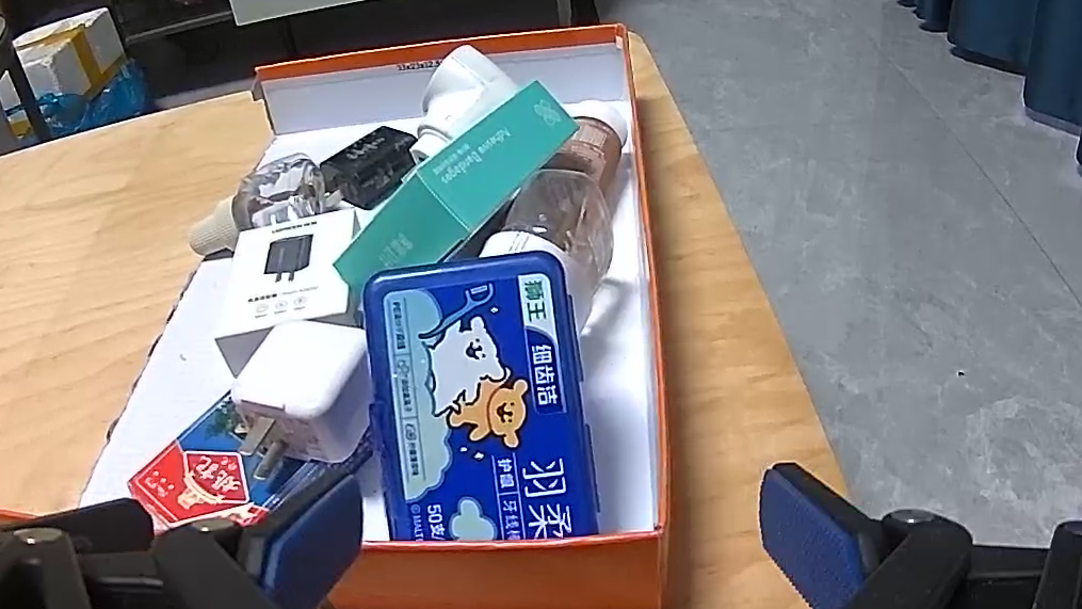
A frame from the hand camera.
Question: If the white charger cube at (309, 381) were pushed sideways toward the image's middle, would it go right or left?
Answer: Right.

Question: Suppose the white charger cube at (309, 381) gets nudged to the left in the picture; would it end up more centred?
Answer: No.

